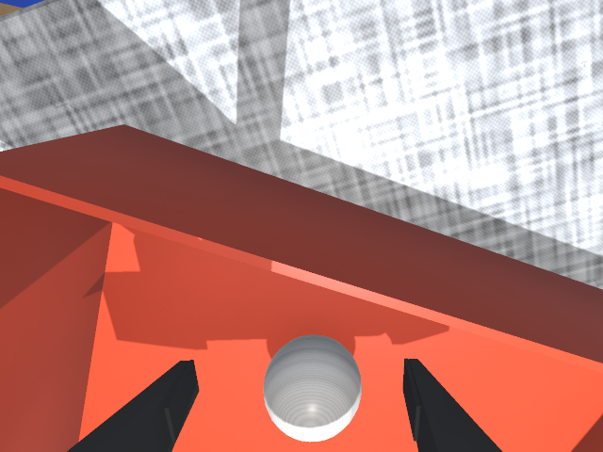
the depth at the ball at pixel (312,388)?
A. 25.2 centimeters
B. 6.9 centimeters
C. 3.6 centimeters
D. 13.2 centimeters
D
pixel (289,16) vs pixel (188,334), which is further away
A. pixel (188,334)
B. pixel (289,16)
A
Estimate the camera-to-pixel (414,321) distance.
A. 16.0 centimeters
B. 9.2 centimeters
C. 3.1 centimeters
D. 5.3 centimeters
A
